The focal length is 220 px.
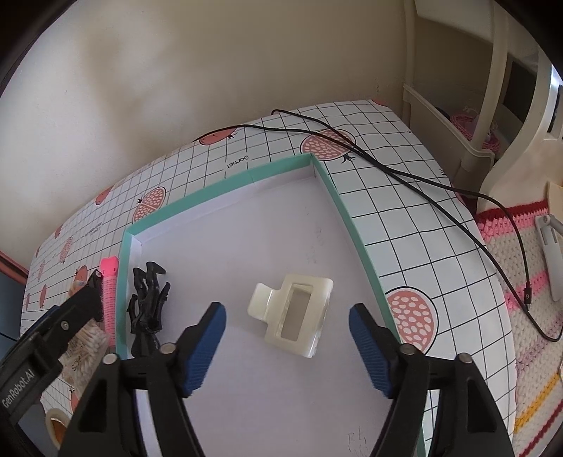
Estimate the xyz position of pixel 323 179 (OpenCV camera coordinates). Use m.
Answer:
(0.034, -0.060, 0.183)

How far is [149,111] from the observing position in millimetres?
286

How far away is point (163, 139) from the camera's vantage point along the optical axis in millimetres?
347

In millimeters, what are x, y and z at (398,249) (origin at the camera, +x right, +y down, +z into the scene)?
(93, 2, 160)

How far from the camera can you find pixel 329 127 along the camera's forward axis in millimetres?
238

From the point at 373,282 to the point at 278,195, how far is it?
0.401 feet

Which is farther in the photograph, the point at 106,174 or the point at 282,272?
the point at 106,174

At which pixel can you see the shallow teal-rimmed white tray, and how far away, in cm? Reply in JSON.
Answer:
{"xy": [225, 192], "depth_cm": 20.5}

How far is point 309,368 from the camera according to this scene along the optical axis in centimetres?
13.4

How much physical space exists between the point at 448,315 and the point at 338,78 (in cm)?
38.8

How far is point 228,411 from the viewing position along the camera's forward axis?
0.128 m

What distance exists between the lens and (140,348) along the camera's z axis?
13.8 centimetres

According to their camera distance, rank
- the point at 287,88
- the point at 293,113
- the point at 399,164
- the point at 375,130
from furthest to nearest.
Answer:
the point at 287,88 → the point at 293,113 → the point at 375,130 → the point at 399,164

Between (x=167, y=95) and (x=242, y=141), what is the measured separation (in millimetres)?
193

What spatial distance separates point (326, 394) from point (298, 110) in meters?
0.348

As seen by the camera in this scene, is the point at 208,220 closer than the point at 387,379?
No

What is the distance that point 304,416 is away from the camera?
0.118 metres

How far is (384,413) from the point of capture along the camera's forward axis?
0.105 meters
